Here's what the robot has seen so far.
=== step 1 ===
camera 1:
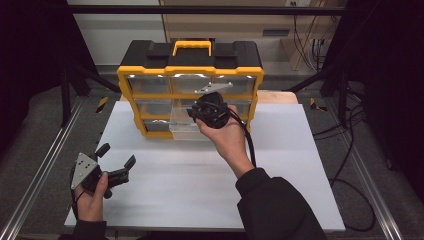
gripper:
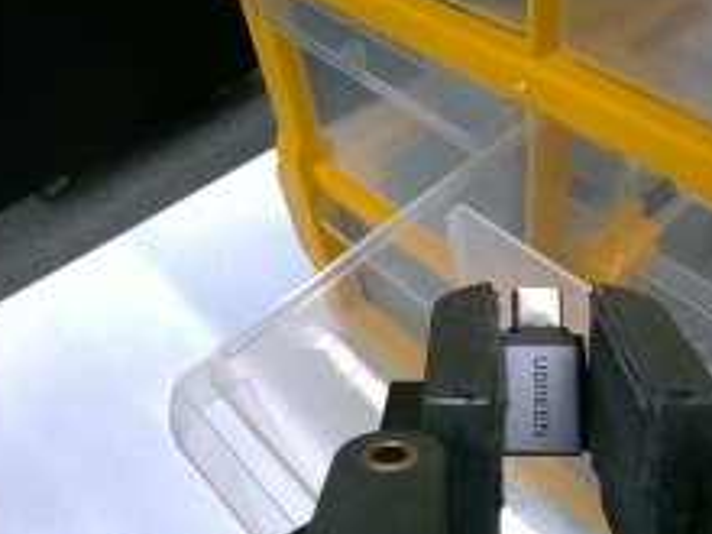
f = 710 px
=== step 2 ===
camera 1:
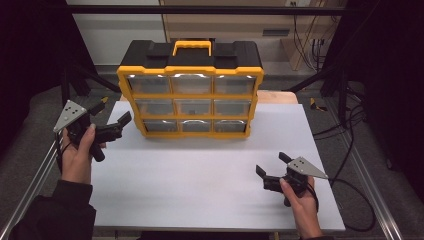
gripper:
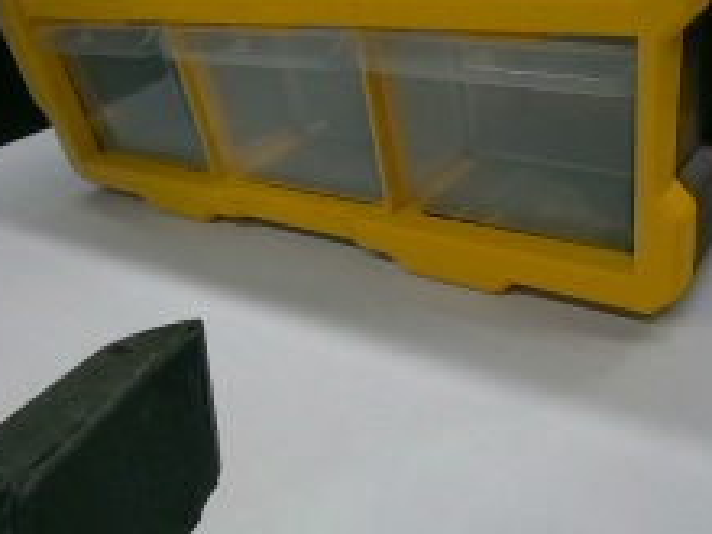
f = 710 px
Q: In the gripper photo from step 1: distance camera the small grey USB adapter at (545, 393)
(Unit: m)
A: 0.087
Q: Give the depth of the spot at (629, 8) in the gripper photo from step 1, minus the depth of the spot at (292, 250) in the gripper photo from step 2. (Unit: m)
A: -0.228
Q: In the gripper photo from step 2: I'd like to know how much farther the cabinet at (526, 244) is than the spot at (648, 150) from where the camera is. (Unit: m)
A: 0.057
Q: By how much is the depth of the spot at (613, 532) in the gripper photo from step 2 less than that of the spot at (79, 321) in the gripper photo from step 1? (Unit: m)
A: 0.254
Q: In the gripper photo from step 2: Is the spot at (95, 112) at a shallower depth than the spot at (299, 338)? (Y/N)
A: N
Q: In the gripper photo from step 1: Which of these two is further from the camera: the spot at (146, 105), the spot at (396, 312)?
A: spot at (146, 105)
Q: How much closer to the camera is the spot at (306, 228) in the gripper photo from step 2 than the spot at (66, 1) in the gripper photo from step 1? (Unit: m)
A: 0.968
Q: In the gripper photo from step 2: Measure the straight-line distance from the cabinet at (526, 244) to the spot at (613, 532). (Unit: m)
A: 0.126
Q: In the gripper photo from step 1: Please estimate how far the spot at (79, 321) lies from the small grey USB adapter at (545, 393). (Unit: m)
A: 0.393
